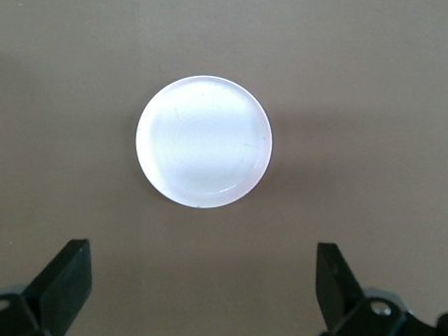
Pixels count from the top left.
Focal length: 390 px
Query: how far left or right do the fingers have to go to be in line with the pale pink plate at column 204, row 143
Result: Left by 1.0 inches.
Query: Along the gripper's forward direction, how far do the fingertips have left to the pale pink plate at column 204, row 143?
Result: 14.9 inches.
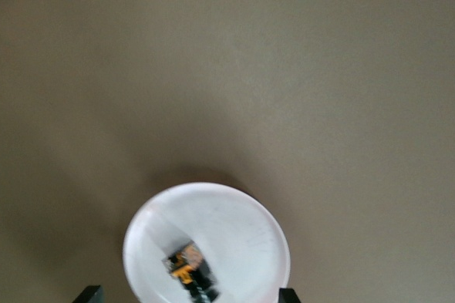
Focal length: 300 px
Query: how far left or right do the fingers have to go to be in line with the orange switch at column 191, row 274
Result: Left by 0.4 inches.
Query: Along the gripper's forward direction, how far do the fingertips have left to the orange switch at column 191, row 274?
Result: 5.8 inches.
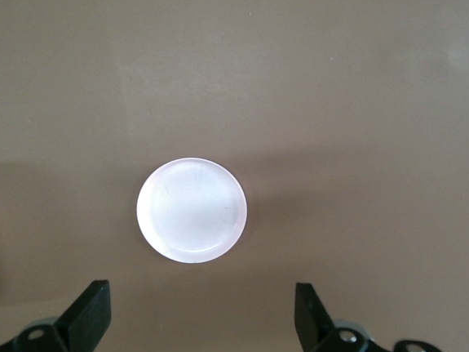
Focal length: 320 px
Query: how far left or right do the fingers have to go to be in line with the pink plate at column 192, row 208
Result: Left by 1.8 inches.
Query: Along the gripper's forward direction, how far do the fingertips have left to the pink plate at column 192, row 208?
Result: 15.1 inches.
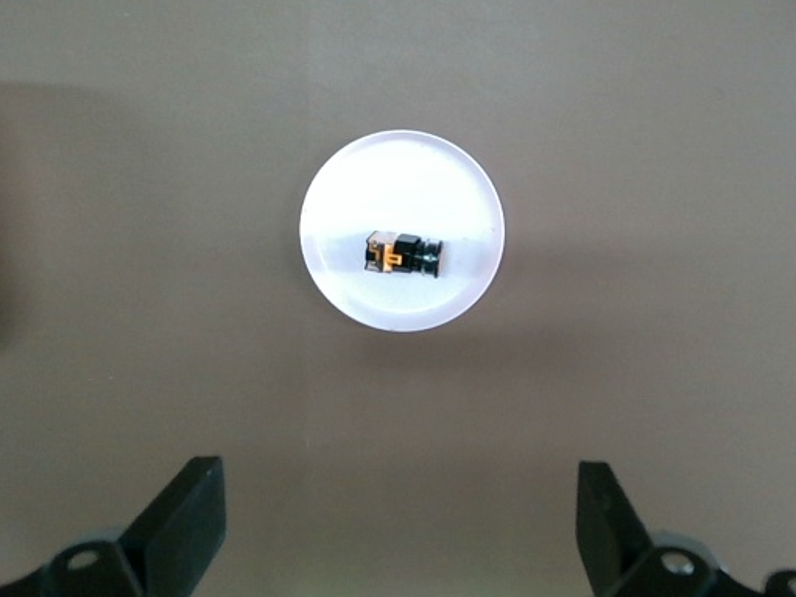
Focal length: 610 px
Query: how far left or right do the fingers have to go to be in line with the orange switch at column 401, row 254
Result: Left by 1.0 inches.
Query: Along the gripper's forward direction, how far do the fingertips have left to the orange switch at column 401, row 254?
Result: 14.6 inches.
